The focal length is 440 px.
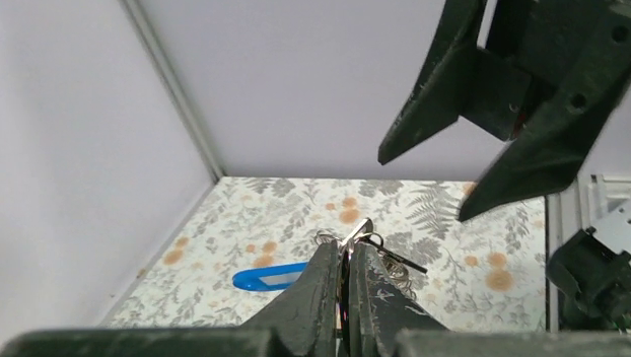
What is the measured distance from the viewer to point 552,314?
553 millimetres

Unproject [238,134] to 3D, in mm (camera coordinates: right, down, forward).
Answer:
(-165, -95, 982)

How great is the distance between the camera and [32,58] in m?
0.70

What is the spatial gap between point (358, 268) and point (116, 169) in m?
0.82

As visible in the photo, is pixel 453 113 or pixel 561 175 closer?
pixel 561 175

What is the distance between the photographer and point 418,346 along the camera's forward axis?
32mm

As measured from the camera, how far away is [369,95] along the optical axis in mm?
803

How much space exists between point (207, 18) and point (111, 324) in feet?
1.86

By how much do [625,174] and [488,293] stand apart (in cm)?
35.7

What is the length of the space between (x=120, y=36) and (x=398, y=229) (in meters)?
0.62

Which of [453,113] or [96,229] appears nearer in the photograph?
[453,113]

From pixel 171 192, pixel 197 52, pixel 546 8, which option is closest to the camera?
pixel 546 8

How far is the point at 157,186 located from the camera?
0.93m

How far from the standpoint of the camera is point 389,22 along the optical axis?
0.71 m

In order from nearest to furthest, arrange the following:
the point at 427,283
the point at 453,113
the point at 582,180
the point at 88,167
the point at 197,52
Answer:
1. the point at 453,113
2. the point at 427,283
3. the point at 582,180
4. the point at 88,167
5. the point at 197,52

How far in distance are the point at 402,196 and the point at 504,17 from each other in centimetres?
60.4

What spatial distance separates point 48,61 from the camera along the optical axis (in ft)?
2.38

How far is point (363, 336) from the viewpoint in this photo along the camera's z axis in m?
0.07

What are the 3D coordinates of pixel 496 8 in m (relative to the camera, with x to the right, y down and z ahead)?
(0.105, -0.098, 0.246)

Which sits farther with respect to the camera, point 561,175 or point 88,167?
point 88,167

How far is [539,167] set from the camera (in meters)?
0.22

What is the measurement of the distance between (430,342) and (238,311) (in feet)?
2.38

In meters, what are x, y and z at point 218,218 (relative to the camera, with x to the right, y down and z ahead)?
(-0.200, 0.085, 0.934)
